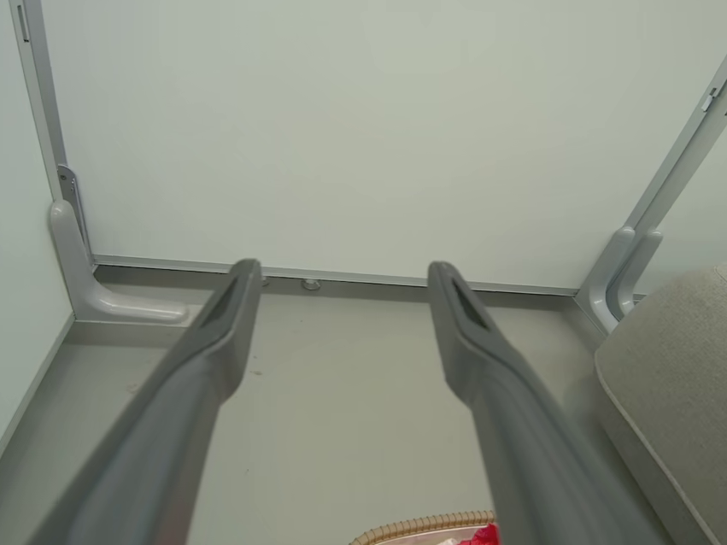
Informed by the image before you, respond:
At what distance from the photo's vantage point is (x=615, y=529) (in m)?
0.05

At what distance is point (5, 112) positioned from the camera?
351 millimetres

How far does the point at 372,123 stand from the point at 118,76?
1.128 feet

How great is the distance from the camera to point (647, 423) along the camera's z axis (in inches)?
21.84

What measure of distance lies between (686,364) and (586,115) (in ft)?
1.24

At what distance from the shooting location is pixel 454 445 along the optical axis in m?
0.63

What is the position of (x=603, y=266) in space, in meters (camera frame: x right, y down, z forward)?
(0.467, -0.012, 0.840)

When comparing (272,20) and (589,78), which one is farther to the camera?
(589,78)

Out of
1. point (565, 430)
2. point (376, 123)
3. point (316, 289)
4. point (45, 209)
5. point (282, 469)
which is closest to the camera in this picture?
point (565, 430)

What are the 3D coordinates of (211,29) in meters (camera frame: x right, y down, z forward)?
(-0.187, -0.301, 0.482)

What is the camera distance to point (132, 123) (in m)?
0.53

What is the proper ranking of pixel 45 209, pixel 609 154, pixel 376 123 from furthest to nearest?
pixel 609 154 > pixel 376 123 > pixel 45 209

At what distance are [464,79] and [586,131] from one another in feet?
0.76

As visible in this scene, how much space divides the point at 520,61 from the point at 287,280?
1.791 ft

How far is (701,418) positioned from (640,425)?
8.6 centimetres

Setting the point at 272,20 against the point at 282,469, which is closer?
the point at 272,20

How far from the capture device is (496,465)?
0.235 feet

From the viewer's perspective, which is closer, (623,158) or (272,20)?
(272,20)

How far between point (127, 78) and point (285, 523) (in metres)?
0.59

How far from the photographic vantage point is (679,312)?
0.54 meters

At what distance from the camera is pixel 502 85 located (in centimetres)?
59.4

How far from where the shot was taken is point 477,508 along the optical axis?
22.10 inches

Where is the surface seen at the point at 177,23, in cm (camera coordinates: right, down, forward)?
(-22.6, -30.4, 47.0)
